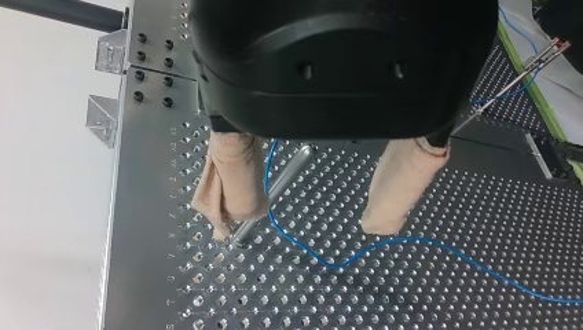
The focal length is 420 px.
> Compare point (194,245) with point (414,310): which one is closer to the camera? Use a full sentence.
Of point (194,245) and point (414,310), the camera is closer to point (194,245).
> Would point (468,125) be more than 0.3 m from the camera in this shot? Yes or no?
yes
> How much distance separates the camera from point (305,279)? Use a full sentence.
The distance from the camera to point (305,279) comes out to 0.416 m.
> hey which is further back, point (490,253) or point (186,223)
Use a full sentence.
Checking point (490,253) against point (186,223), the farther from the camera turns out to be point (490,253).
> How far from point (182,283) is point (194,245)? Use a full sentence.
A straight line from point (194,245) to point (182,283) would be 0.038 m long.
> Distance of point (182,283) from the lens? Use a full sentence.
Point (182,283) lies at roughly 0.361 m from the camera.
> Estimate, in the real 3D scene, the distance from point (414,310) to point (490,253). Use a full sentence.
The estimated distance from point (490,253) to point (414,310) is 0.174 m.
> Point (186,223) to point (305,279), how far? Use a full sentence.
Measured in 3D, the distance from point (186,223) to point (305,279) is 0.129 m.
